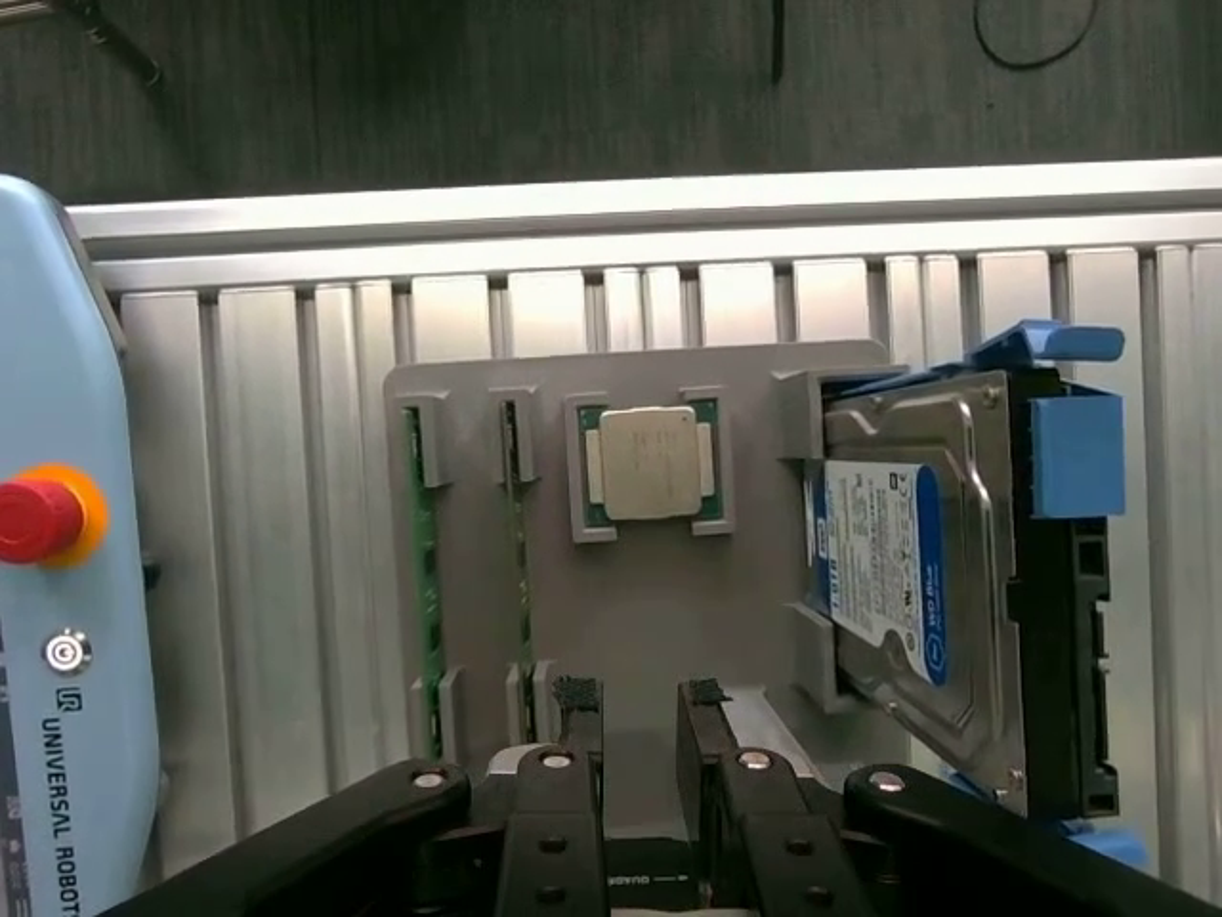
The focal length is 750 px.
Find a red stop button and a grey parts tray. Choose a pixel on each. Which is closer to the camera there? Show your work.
Red stop button: at (41, 511), depth ~ 25.0 cm
Grey parts tray: at (655, 587), depth ~ 30.9 cm
Comparison: 25.0 < 30.9
Closer: red stop button
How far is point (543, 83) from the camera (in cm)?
115.6
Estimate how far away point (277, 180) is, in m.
1.135
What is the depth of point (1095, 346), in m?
0.152
